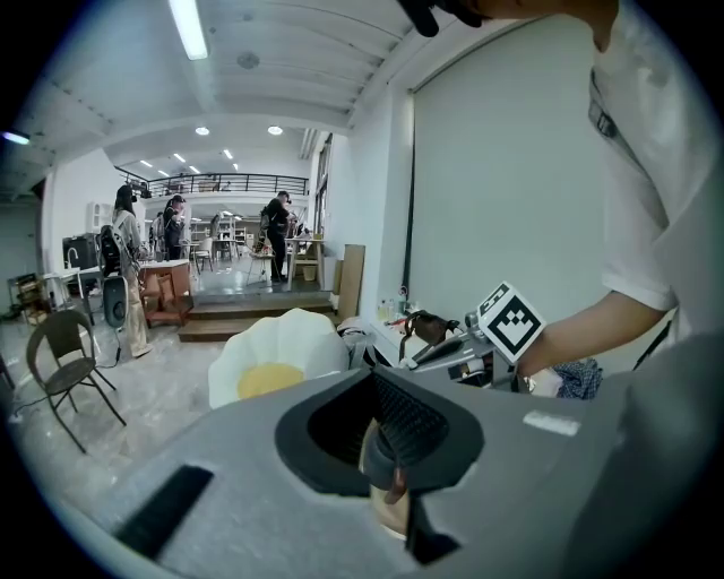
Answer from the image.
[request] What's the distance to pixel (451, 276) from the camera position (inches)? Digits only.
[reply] 42.6
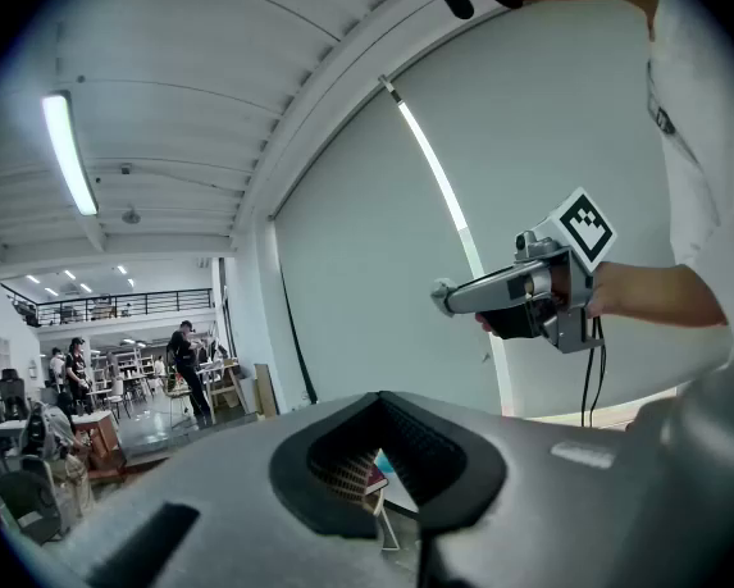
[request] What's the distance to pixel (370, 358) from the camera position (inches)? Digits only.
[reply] 46.2
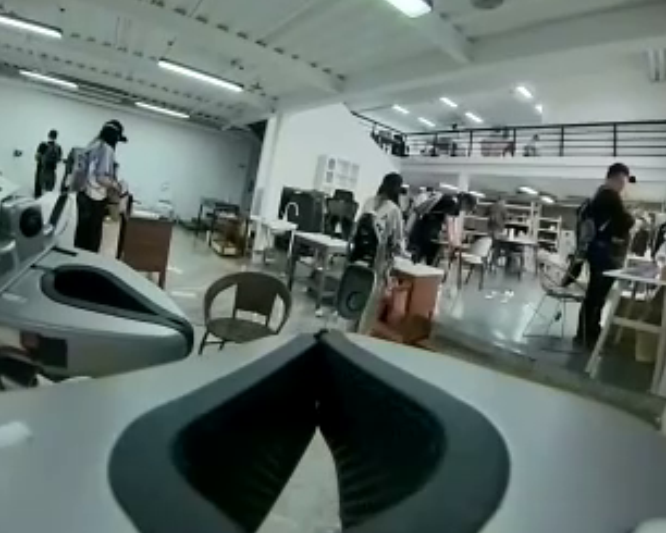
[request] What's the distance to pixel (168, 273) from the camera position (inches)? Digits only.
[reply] 155.4
